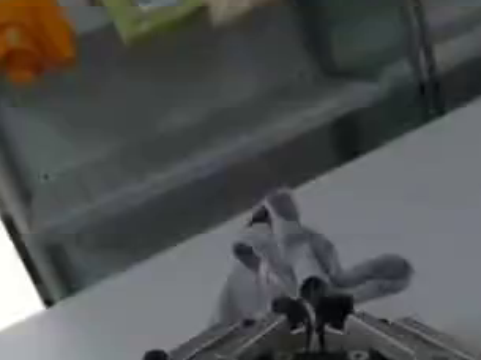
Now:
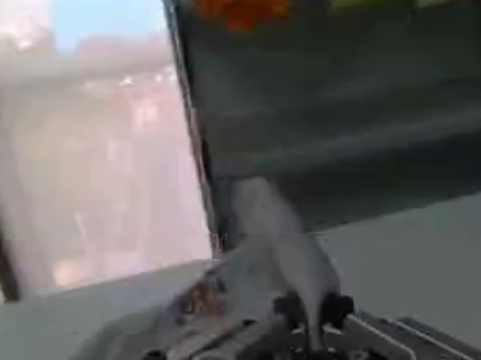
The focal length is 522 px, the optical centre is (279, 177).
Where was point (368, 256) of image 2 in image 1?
[140, 303]
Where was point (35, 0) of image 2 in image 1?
out of view
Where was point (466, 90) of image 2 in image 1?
[292, 95]
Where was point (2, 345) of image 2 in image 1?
out of view
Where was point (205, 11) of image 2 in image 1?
out of view
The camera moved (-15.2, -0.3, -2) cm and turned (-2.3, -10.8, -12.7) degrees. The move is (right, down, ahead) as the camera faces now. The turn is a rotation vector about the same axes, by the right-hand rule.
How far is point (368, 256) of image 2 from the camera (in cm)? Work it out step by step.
Same point in image 1: (140, 303)
Lens distortion: small
Without the rotation = (140, 303) rotated by (2.3, 10.8, 12.7) degrees = (221, 256)
Disparity in x = 221 − 368 = -147 px
Pixels from centre = 221 − 279 = -58 px
Depth = (focal length × move right − pixels from centre × move ahead) ÷ disparity = (522 × (-15.2) − (-58) × (-2)) ÷ (-147) = (-7934.4 − 116) ÷ (-147) = -8050.4 ÷ (-147) = 54.8 cm
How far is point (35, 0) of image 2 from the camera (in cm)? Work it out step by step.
Same point in image 1: out of view, so can't triangulate
Depth ≈ 148.6 cm
